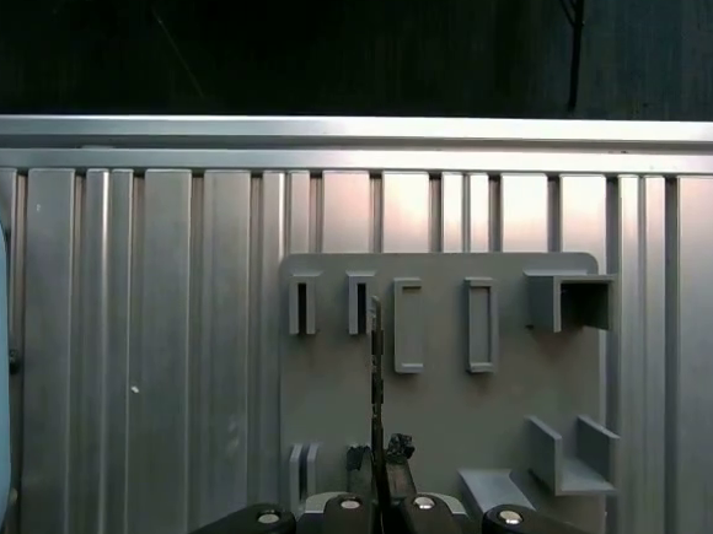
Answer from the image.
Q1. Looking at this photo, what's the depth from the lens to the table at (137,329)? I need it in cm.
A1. 31.7 centimetres

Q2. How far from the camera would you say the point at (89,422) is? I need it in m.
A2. 0.315 metres

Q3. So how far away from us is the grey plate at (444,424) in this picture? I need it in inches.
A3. 12.4 inches

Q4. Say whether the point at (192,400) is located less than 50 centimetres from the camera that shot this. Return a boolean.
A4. true

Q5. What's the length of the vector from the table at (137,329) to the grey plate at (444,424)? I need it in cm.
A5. 21.0 centimetres

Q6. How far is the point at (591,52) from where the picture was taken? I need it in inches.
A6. 44.9 inches

